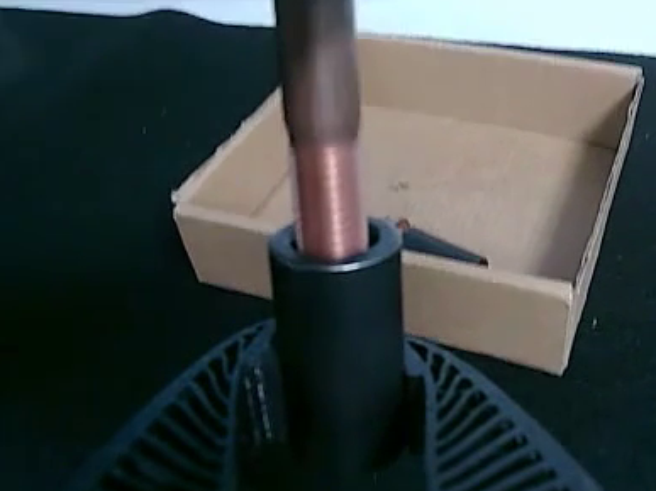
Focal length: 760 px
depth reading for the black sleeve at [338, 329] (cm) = 10.9
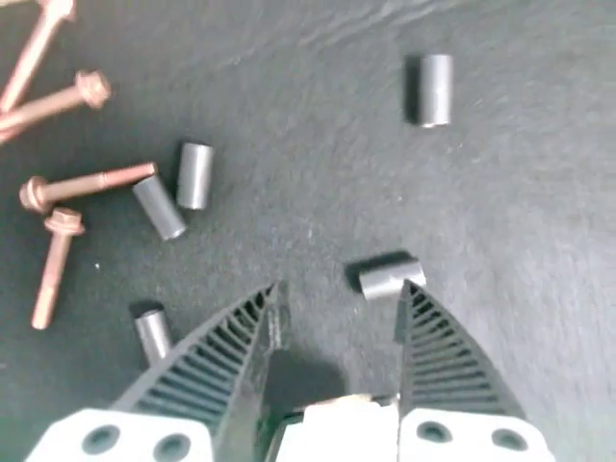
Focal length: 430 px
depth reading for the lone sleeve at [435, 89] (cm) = 23.5
